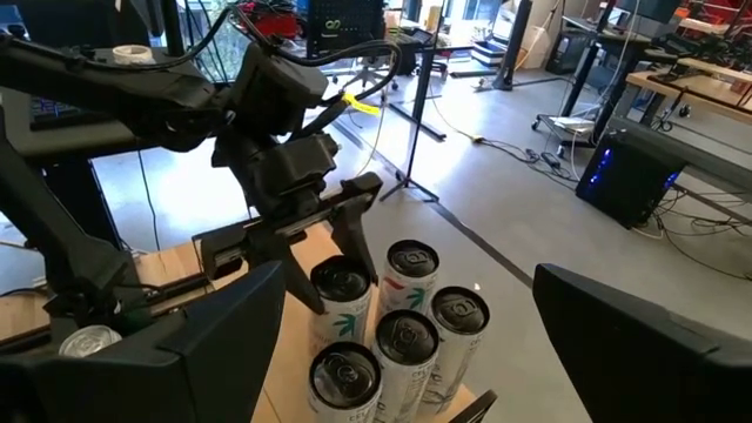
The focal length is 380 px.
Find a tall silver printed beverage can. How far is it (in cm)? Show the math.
Pixel: (405, 340)
Endpoints: (381, 366), (432, 366)
Apparent span = 432 − 381 = 51 px
True span ≈ 4.2 cm
Depth = focal length × true span / apparent span = 380 × 4.2 / 51 = 31.3 cm
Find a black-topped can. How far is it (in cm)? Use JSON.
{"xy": [458, 311], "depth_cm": 34.5}
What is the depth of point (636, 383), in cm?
7.1
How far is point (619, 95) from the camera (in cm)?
295.1
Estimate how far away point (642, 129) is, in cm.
247.6
